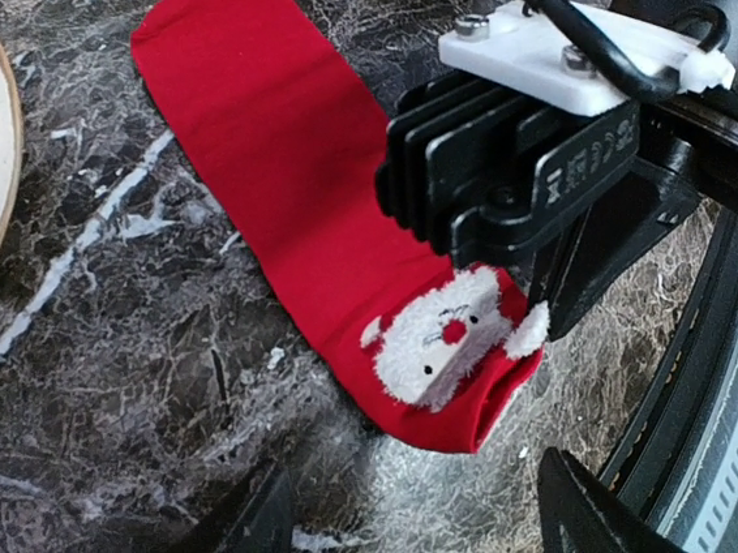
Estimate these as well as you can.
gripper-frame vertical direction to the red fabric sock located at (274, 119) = up
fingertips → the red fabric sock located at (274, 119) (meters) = 0.14
